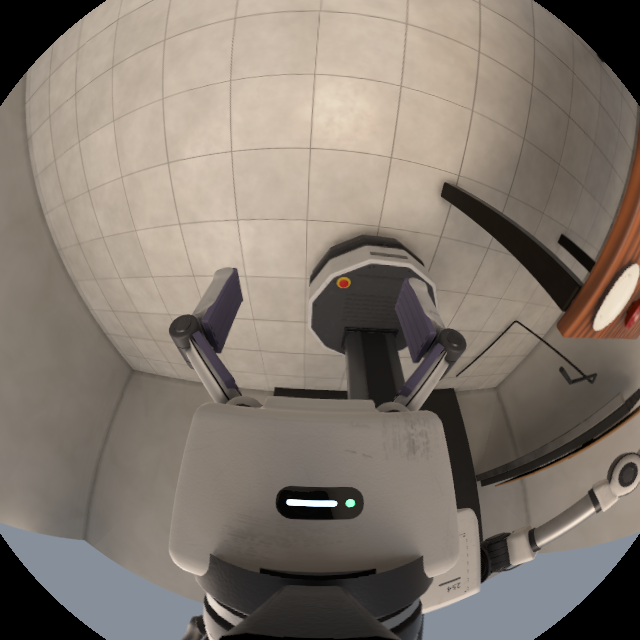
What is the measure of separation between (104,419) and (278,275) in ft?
7.079

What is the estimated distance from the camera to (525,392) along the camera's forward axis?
1529 mm

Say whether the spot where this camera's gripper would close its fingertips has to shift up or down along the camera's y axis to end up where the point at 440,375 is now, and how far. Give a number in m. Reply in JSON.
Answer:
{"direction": "down", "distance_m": 0.043}

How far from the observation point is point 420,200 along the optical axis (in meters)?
0.798

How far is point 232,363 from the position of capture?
5.401 feet

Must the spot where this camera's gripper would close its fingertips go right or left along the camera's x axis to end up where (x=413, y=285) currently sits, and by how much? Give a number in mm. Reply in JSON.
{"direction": "right", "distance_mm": 52}

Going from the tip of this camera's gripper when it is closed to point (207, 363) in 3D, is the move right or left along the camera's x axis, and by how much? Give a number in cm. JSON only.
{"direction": "left", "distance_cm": 4.3}

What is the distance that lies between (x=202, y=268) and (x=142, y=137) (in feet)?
2.401

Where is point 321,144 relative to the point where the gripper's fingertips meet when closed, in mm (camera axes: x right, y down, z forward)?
(5, -611, 532)

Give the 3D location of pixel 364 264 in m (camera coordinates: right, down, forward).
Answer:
(0.149, -0.186, 0.751)

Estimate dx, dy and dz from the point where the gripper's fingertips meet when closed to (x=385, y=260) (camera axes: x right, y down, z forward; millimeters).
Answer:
(219, -180, 604)

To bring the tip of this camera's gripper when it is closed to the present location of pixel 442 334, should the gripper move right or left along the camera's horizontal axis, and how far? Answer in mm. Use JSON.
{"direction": "right", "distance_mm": 55}

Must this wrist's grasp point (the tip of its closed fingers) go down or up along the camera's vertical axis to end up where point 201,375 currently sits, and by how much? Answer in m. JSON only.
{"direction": "down", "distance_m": 0.042}

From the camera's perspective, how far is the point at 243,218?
34.58 inches

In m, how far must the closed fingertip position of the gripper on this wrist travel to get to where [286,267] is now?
0.962

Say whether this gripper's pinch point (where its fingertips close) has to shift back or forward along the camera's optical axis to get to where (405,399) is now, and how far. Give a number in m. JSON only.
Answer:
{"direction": "back", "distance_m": 0.055}

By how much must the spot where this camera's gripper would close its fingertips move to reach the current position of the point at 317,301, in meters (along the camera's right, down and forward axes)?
(-0.010, -0.050, 0.734)

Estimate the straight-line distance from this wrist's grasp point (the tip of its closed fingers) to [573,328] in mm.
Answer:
507

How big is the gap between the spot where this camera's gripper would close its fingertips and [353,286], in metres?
0.698

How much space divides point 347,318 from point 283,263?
1.295 feet
